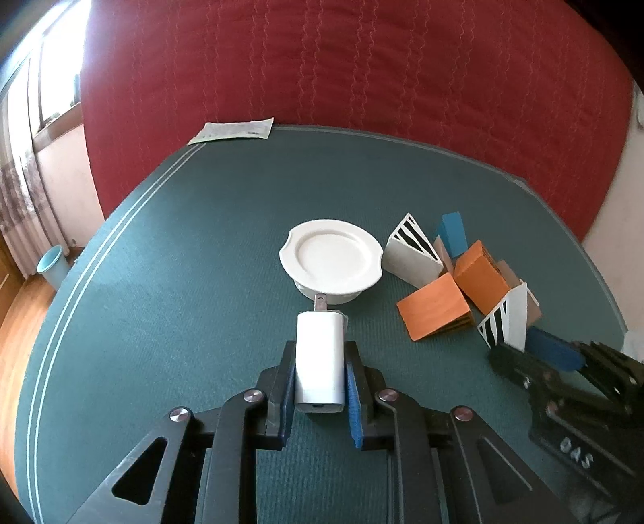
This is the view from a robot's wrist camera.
Question: What's the depth to the point at (491, 240)? Give it in mm.
Answer: The distance between the lens and the point at (491, 240) is 230 mm.

Question: What's the depth to the point at (412, 400)? Give it in mm.
Answer: The distance between the lens and the point at (412, 400) is 75 mm.

Question: What's the depth to the point at (219, 394)? Give it in mm.
Answer: The distance between the lens and the point at (219, 394) is 111 mm.

